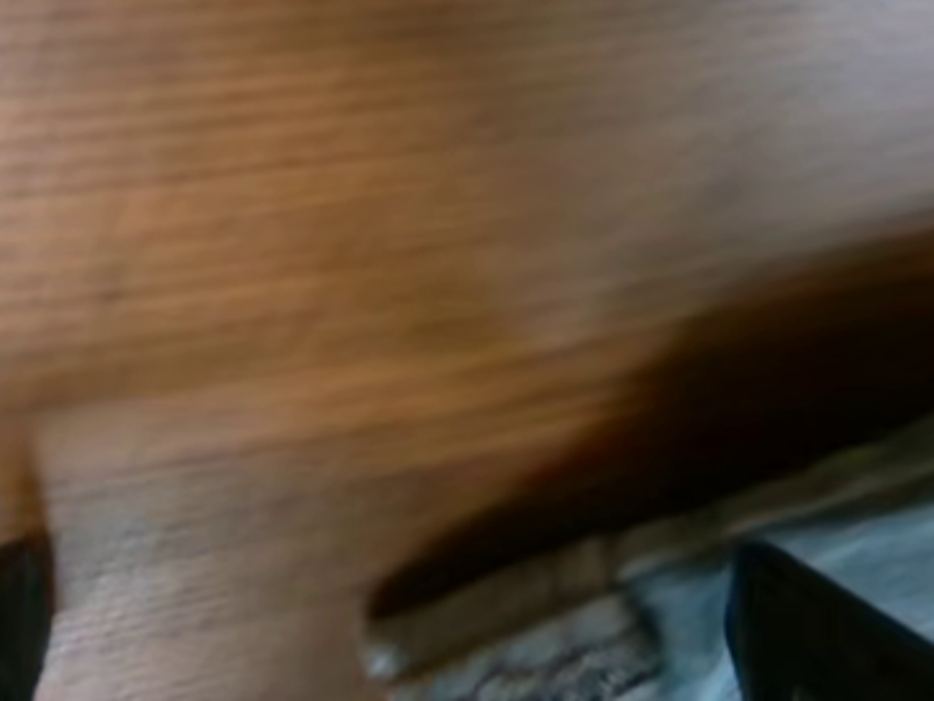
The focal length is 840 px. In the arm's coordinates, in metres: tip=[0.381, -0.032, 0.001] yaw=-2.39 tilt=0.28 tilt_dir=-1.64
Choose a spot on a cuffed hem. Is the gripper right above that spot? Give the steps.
Cuffed hem: pixel (534, 650)
Where the gripper would land: (364, 514)
Offset right in the image ≈ 0.021 m
Offset up in the image ≈ -0.018 m
Image right, in the arm's axes = (cos(yaw), sin(yaw)) = (cos(-2.39), sin(-2.39)) = (-0.731, -0.683)
Image up, in the arm's axes = (-sin(yaw), cos(yaw)) = (0.683, -0.731)
Move = offset right * image right + offset up * image up = 0.021 * (-0.731, -0.683) + (-0.018) * (0.683, -0.731) = (-0.028, -0.001) m
New position = tip + move = (0.381, -0.032) + (-0.028, -0.001) = (0.353, -0.033) m
Length of the move = sqrt((-0.028)^2 + (-0.001)^2) = 0.028 m
Lined up (within 0.02 m)? 0.028 >= 0.02, so no
